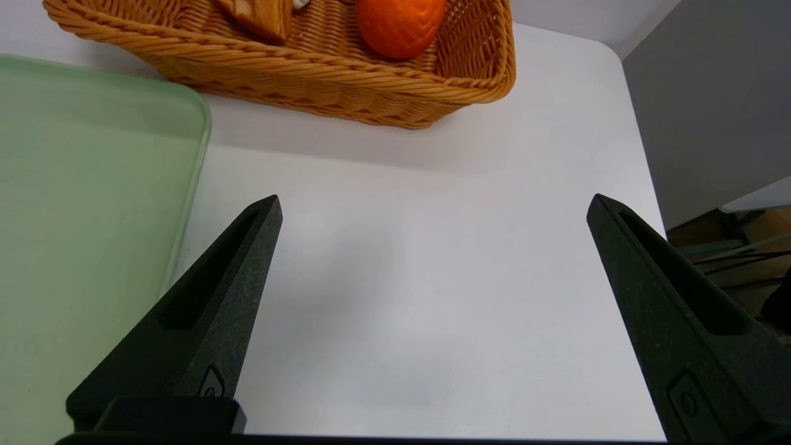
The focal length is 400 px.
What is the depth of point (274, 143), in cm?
31.7
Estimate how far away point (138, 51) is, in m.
0.249
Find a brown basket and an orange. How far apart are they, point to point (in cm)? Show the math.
Brown basket: pixel (319, 75), depth ≈ 24.9 cm
Orange: pixel (399, 23), depth ≈ 31.2 cm
Gap across the image ≈ 8.1 cm
Depth gap = 31.2 - 24.9 = 6.3 cm
Total distance = √(gap across the image² + depth gap²) = √(8.1² + 6.3²) = 10.3 cm
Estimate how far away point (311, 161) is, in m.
0.317
